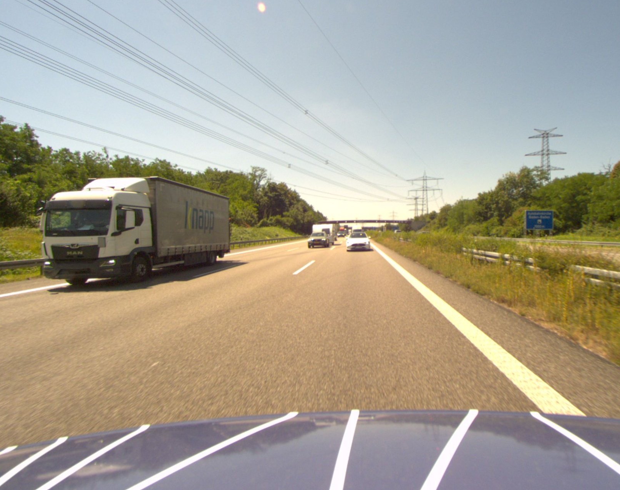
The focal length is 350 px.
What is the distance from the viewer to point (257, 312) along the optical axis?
7.66 meters

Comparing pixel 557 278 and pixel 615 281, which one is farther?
pixel 557 278

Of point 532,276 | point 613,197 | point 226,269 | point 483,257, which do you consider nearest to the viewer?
point 532,276

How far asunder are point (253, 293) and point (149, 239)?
215 inches

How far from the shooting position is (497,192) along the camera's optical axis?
198 feet

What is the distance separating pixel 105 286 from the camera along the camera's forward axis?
1312 centimetres

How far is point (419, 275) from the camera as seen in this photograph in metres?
12.0

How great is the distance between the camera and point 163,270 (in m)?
14.9

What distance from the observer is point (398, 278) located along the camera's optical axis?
458 inches

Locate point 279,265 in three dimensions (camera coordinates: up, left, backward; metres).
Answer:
(-1.03, 1.36, -17.96)

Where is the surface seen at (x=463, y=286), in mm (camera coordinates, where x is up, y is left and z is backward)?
(-1117, -4124, -8855)

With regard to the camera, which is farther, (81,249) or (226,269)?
(226,269)

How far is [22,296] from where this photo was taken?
11973mm

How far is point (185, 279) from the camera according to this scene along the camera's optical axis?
45.6 ft

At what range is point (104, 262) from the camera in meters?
11.7

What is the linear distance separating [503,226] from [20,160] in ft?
234

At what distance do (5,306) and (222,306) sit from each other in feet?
19.7

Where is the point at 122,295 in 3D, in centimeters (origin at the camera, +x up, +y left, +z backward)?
(-142, 521, -1084)

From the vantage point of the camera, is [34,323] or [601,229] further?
[601,229]

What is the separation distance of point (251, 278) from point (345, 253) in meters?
12.8

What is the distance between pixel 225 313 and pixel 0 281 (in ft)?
41.9

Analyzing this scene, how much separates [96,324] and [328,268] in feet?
32.2

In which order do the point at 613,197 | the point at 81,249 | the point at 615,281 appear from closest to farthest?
the point at 615,281 < the point at 81,249 < the point at 613,197
